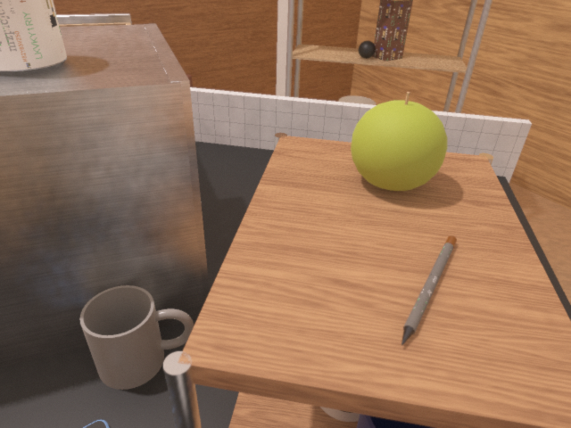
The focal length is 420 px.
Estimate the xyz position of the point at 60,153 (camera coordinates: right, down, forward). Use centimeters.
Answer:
(-19.1, -5.1, 35.4)

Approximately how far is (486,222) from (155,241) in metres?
0.315

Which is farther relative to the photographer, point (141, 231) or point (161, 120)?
point (141, 231)

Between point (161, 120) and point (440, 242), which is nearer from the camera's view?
point (440, 242)

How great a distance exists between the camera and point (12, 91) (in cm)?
32.6

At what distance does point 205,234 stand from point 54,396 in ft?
0.982

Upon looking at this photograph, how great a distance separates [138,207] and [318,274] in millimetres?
210

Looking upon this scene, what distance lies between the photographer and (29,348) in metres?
0.452

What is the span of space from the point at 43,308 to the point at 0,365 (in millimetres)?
89

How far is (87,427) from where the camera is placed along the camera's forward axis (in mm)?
394

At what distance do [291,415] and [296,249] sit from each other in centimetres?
19.1

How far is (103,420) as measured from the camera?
40.1 cm

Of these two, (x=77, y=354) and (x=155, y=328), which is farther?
(x=77, y=354)

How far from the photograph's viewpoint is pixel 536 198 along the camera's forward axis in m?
2.405

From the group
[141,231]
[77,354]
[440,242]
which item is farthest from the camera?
[77,354]

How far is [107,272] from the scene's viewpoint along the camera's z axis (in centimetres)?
43.5

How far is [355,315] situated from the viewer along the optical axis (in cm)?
25.8

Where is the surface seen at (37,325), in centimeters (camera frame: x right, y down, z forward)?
(-26.1, 11.8, 44.0)

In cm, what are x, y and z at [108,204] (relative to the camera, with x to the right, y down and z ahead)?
(-16.7, -0.9, 39.4)

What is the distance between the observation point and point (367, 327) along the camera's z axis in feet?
0.820

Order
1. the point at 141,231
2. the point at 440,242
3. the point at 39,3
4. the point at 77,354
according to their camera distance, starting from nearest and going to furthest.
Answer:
1. the point at 440,242
2. the point at 39,3
3. the point at 141,231
4. the point at 77,354

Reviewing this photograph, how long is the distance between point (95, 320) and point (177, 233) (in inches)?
4.98

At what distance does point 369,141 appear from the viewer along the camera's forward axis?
1.140 ft
